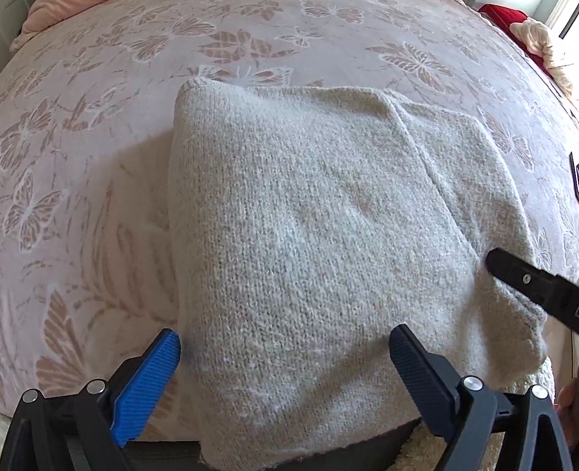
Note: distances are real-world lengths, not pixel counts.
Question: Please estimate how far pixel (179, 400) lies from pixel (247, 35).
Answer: Around 427 millimetres

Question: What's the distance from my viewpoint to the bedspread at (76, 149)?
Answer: Around 217 millimetres

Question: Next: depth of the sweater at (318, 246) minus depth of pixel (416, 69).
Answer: Around -185 millimetres

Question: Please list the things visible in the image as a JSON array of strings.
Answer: ["grey folded cloth", "patterned bedspread", "black gripper with blue inner surface", "black gripper parts at the right edge", "red fabric", "cream fluffy material"]

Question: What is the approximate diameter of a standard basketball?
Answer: A standard basketball is approximately 24 centimetres in diameter.

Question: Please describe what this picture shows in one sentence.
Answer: A light grey piece of fabric, which appears to be a garment, lies on a pale surface patterned with butterflies and leaves, with black gripper parts visible at the edges of the view.

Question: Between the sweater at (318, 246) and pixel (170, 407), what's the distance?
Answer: Around 151 millimetres

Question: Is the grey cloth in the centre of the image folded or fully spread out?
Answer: The grey cloth is folded.

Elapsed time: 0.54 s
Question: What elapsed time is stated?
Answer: The stated elapsed time is 0.54 s.

